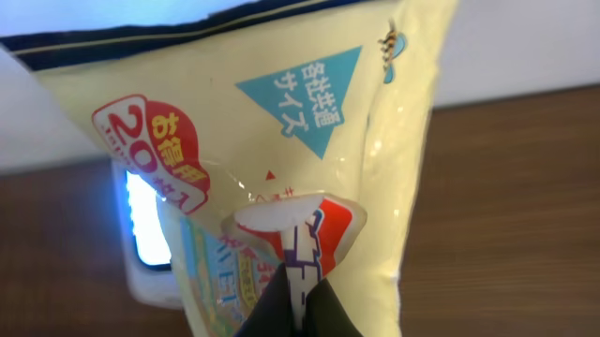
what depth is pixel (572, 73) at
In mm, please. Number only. 209
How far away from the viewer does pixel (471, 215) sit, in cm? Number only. 20.1
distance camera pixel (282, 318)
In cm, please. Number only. 6.2
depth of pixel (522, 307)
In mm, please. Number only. 178
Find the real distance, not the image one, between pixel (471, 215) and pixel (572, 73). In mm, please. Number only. 123
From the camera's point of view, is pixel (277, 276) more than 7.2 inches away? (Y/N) N
